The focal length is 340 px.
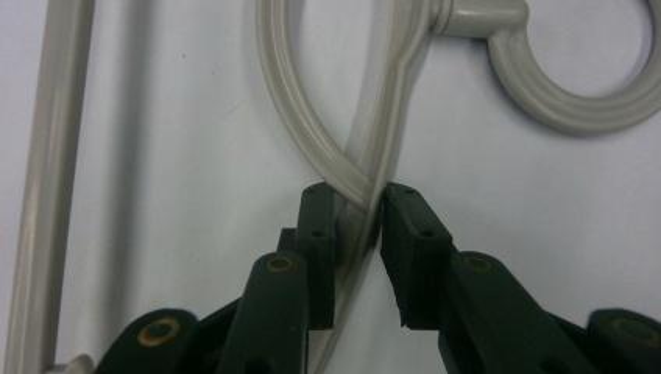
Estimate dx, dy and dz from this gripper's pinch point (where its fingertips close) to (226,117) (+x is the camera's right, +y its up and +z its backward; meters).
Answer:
(-0.045, 0.031, -0.002)

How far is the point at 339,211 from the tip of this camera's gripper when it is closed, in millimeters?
20

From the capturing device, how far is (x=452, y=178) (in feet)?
0.371

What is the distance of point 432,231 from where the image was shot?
0.074 metres

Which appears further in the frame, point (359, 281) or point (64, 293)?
point (64, 293)

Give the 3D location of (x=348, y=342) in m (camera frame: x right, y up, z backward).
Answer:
(0.005, -0.046, -0.100)

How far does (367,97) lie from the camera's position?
0.100m

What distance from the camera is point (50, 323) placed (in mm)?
95

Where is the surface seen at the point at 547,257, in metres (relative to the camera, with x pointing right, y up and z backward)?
(0.073, -0.024, -0.112)

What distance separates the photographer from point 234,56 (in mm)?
115

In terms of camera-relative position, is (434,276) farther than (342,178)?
No

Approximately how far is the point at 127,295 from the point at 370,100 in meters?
0.106

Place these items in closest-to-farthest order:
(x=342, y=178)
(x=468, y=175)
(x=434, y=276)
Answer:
1. (x=434, y=276)
2. (x=342, y=178)
3. (x=468, y=175)

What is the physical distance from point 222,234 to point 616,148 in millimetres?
136

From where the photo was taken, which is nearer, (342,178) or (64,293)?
(342,178)

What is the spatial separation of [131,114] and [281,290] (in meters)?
0.094

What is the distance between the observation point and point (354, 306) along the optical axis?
96mm

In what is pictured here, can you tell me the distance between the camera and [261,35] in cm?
9.6

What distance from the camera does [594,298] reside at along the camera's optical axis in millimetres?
112

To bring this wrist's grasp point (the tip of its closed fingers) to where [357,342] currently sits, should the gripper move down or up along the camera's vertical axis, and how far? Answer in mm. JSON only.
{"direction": "down", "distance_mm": 40}

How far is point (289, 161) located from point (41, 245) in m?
0.074

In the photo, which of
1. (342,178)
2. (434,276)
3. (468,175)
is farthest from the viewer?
(468,175)

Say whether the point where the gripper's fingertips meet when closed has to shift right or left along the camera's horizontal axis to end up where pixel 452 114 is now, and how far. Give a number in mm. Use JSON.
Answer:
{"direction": "right", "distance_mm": 31}

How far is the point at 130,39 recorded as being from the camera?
117 millimetres

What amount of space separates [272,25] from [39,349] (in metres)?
0.111

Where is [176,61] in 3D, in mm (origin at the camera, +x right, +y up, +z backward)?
(-53, 44, -116)

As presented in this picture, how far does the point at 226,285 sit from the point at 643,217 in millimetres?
141
